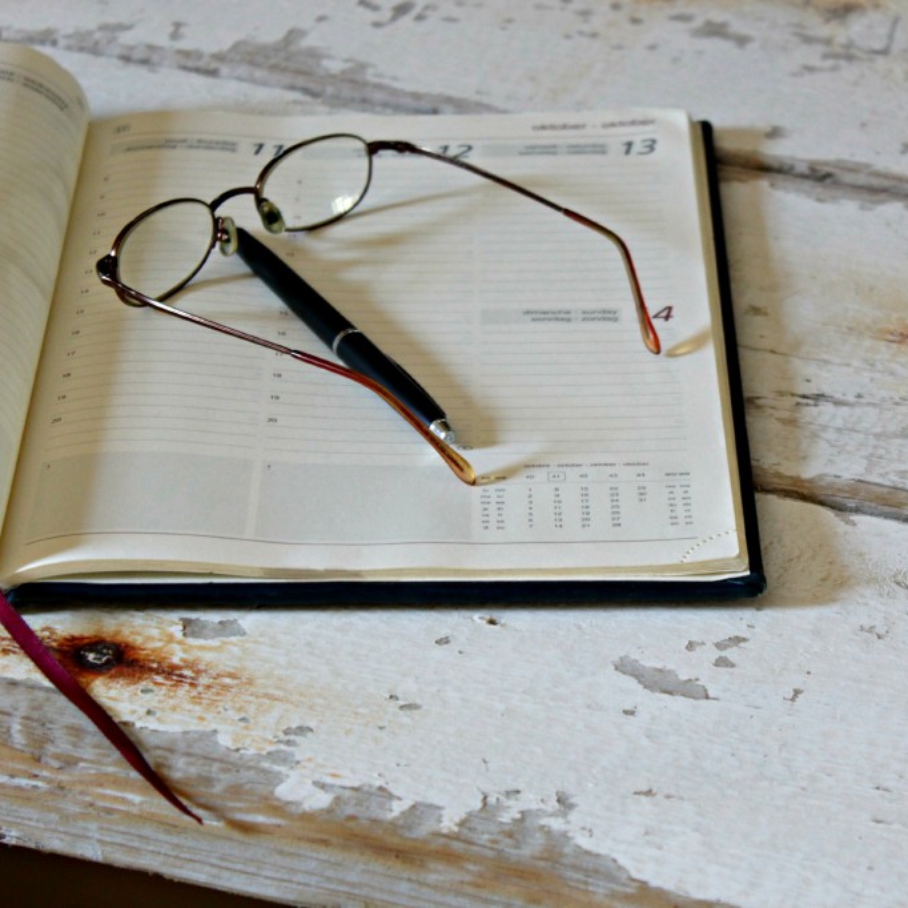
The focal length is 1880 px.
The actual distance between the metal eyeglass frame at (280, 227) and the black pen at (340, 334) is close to 44 mm.
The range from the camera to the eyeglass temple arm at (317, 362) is 409 mm.
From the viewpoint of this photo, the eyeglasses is 450 mm away.
